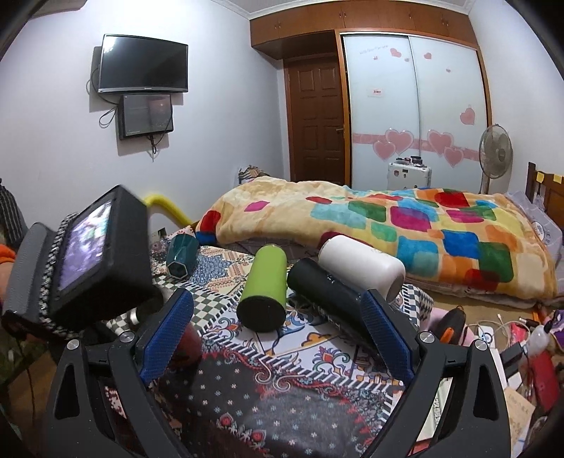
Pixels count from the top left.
(1) Looking at this photo, what's the depth of the point at 439,299?
Solution: Approx. 0.49 m
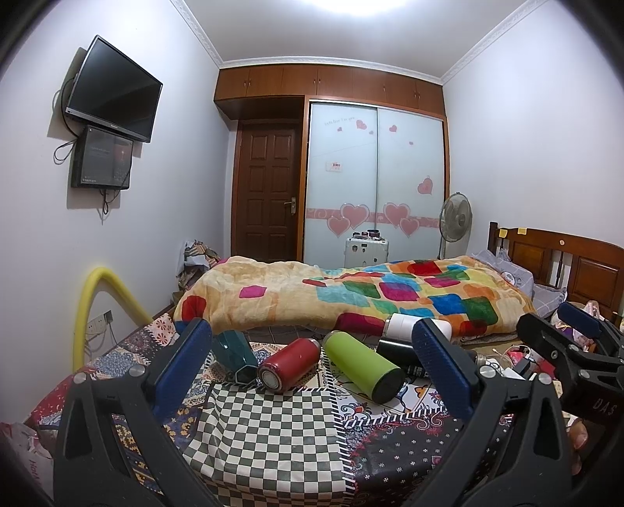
(2) Looking at this photo, what's the depth of the point at 137,99?
Solution: Approx. 0.87 m
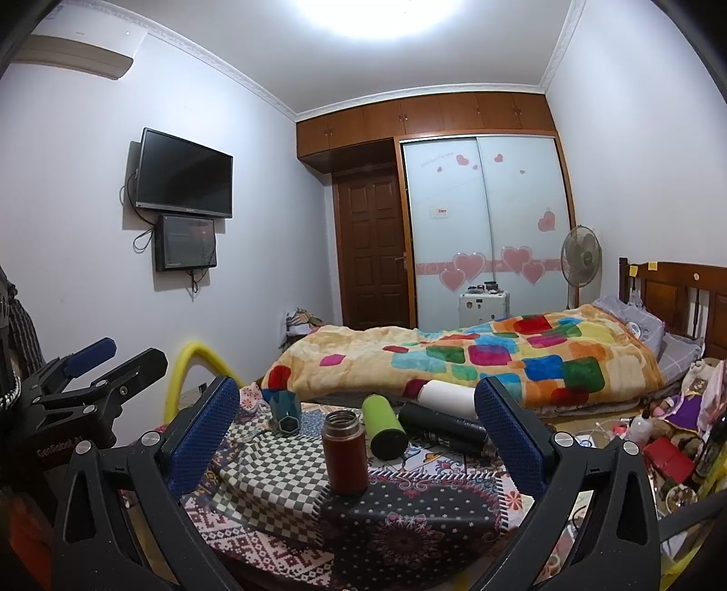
(3) Looking at this photo, what's the depth of the point at 343,340?
Solution: Approx. 1.15 m
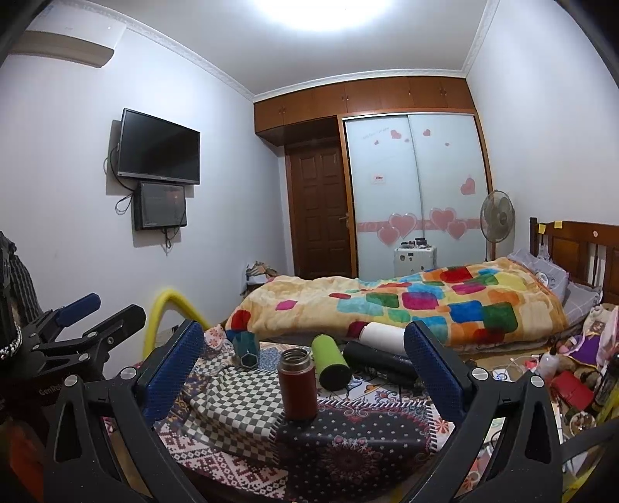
(4) Looking at this photo, what's the depth of the point at 205,175?
Solution: Approx. 1.77 m
